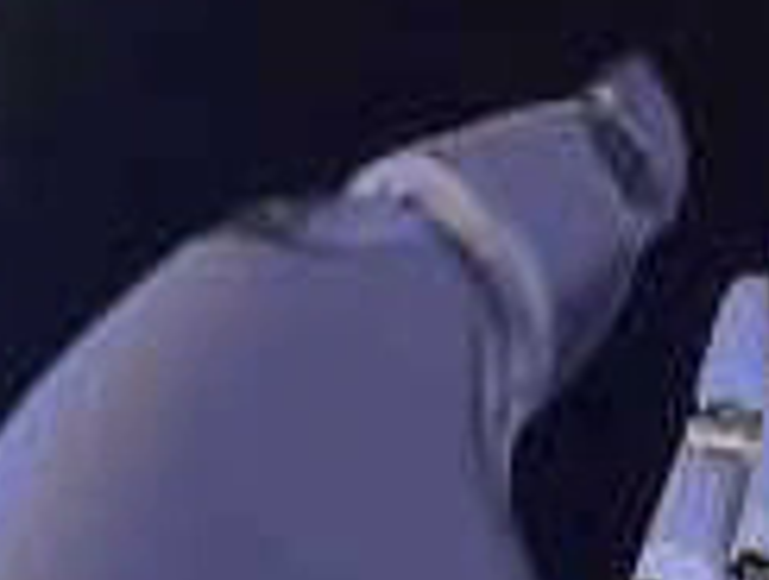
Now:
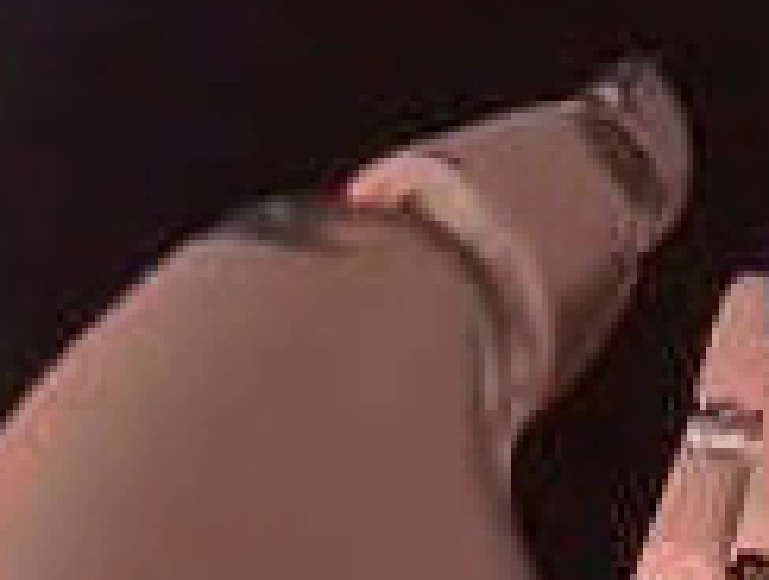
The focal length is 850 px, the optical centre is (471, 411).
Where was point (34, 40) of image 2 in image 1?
[35, 41]
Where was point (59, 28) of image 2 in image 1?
[61, 29]
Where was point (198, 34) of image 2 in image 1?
[200, 38]
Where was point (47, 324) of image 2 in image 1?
[46, 324]
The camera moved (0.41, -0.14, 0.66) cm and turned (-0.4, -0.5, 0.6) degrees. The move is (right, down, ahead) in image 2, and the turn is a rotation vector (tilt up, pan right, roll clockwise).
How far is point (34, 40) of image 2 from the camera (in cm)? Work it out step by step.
In image 1: (35, 41)
Lens distortion: too large to triangulate
Depth by eye ~ 101.4 cm
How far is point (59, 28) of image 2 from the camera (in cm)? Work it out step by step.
In image 1: (61, 29)
Lens distortion: too large to triangulate
Depth by eye ~ 99.9 cm
